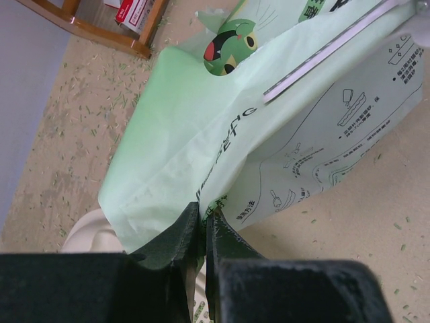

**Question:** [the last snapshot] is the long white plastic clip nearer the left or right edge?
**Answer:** Right

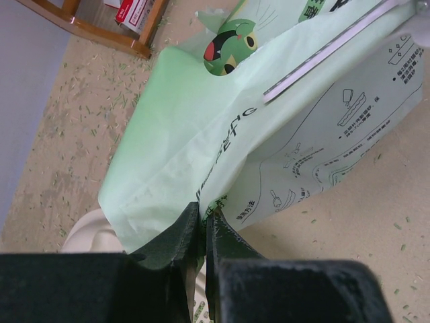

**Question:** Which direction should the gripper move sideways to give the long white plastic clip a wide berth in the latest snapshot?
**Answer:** Left

